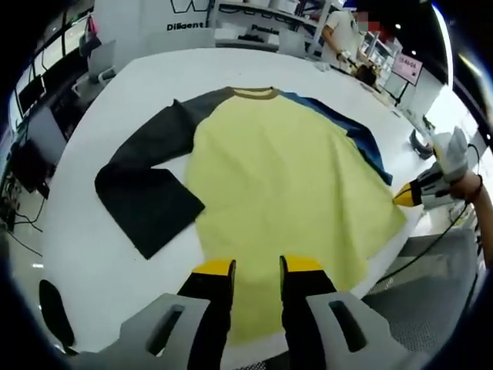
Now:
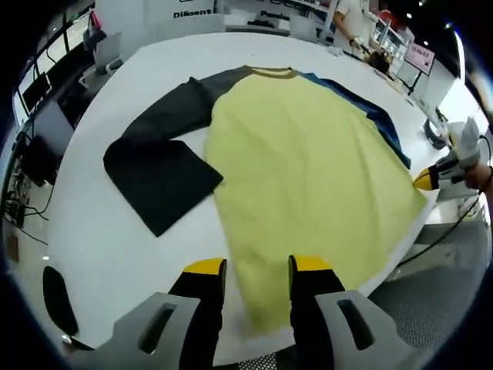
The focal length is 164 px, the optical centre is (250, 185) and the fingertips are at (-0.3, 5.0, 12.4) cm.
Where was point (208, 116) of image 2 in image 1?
[190, 141]
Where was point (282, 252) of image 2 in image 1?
[260, 270]
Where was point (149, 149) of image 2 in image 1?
[136, 175]
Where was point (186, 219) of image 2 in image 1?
[171, 244]
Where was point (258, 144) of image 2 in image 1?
[237, 170]
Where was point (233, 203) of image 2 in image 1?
[213, 229]
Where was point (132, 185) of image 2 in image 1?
[122, 210]
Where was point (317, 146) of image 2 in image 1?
[294, 169]
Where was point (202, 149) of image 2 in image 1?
[185, 177]
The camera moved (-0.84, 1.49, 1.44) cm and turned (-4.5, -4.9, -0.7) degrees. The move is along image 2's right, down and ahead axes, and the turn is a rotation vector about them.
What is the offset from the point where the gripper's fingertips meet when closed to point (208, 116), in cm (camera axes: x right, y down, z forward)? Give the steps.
Match in image 1: (190, 141)
Lens distortion: too large to triangulate
Estimated depth ~ 20.6 cm
Right of the camera ~ -5.8 cm
Down from the camera ~ -9.5 cm
Offset = (right, down, depth) - fingertips = (-5.8, -9.5, 20.6) - (-0.3, 5.0, 12.4) = (-5.5, -14.5, 8.2) cm
Would the fingertips close on that exact spot? no
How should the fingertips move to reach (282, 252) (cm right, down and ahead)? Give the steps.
Match in image 1: (260, 270)
Lens distortion: too large to triangulate
Estimated depth ~ 13.7 cm
Right of the camera ~ 2.9 cm
Down from the camera ~ 6.1 cm
Offset = (right, down, depth) - fingertips = (2.9, 6.1, 13.7) - (-0.3, 5.0, 12.4) = (3.2, 1.1, 1.3) cm
Would the fingertips close on that exact spot? maybe
